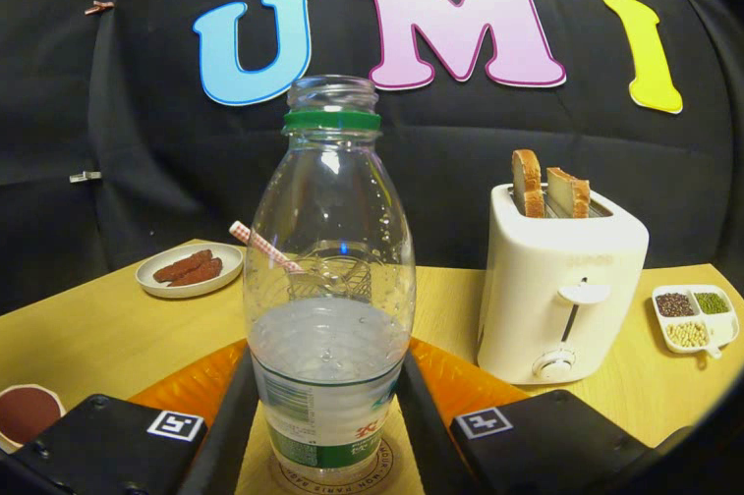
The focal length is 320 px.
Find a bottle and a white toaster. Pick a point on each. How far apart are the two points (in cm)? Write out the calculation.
Bottle: at (327, 302), depth ≈ 9.2 cm
White toaster: at (563, 260), depth ≈ 15.5 cm
Difference in the image plane ≈ 14.1 cm
Depth difference = 15.5 - 9.2 = 6.3 cm
Total distance = √(difference in the image plane² + depth difference²) = √(14.1² + 6.3²) = 15.4 cm
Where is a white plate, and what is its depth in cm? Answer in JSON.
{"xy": [223, 250], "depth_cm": 57.9}
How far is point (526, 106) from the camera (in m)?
0.41
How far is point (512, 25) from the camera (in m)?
0.38
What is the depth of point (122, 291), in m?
0.48
